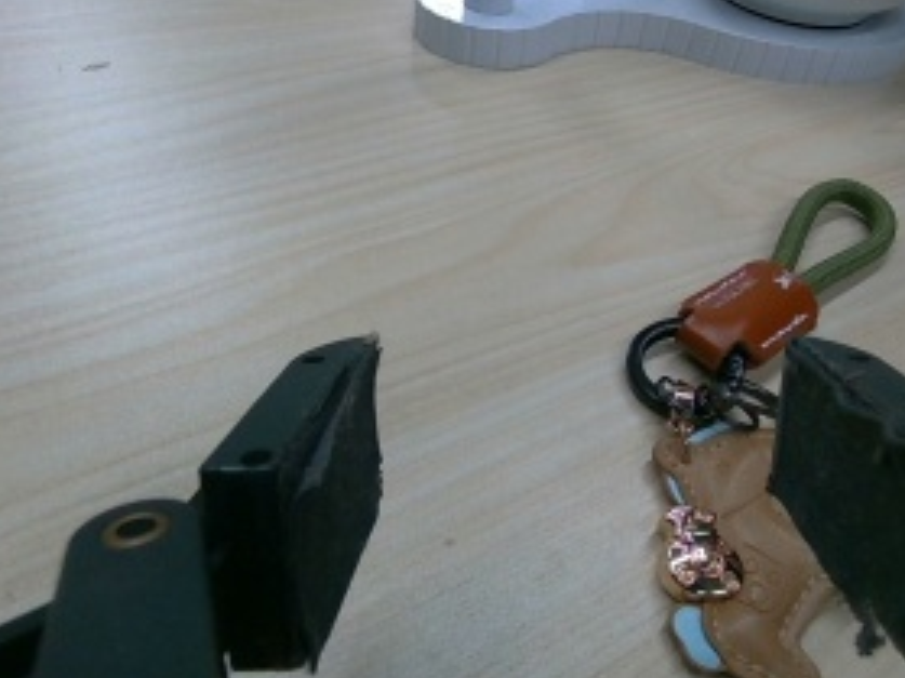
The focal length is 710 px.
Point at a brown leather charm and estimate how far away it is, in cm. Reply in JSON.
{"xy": [754, 309], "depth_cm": 17.4}
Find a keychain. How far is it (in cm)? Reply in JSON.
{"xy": [744, 582], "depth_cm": 13.2}
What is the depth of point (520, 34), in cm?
26.5
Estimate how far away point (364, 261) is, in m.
0.187
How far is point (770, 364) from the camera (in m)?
0.177
